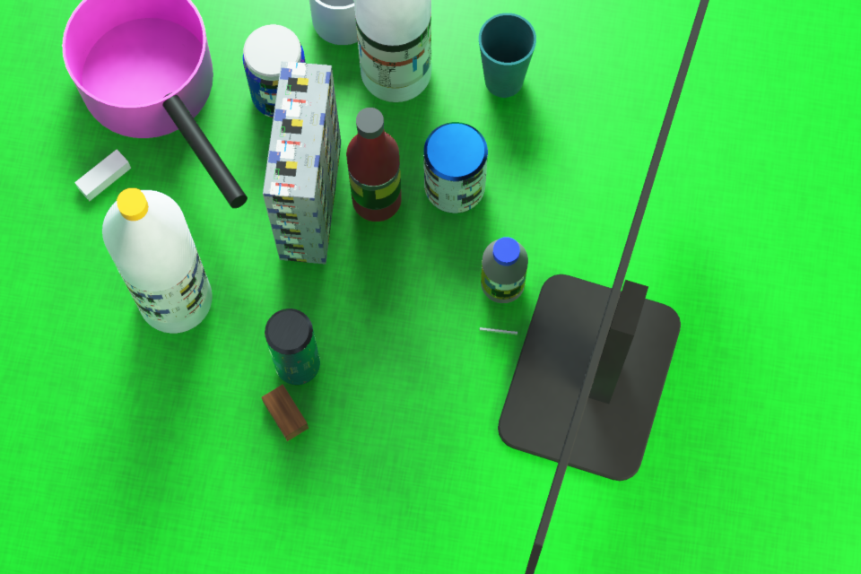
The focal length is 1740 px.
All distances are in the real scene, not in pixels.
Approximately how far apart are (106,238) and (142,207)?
86 mm

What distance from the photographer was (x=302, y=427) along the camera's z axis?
2.00 meters

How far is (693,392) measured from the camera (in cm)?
202.7

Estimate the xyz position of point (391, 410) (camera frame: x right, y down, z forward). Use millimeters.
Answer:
(-45, 143, 2022)

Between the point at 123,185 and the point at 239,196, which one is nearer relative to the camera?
the point at 239,196

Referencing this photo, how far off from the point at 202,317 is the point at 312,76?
326 millimetres

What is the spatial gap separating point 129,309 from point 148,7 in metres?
0.38

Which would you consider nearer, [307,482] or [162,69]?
[307,482]

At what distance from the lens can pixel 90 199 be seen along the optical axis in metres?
2.10

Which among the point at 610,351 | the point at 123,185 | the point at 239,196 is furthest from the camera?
the point at 123,185

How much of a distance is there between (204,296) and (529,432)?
0.41 metres

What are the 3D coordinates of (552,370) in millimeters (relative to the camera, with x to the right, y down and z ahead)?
(142, 97, 2026)

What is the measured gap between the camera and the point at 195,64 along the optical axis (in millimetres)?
2160

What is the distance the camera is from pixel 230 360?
6.699ft

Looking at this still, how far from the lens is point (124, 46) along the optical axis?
2168 millimetres

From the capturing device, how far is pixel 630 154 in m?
2.12

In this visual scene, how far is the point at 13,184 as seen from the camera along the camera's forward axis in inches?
83.21
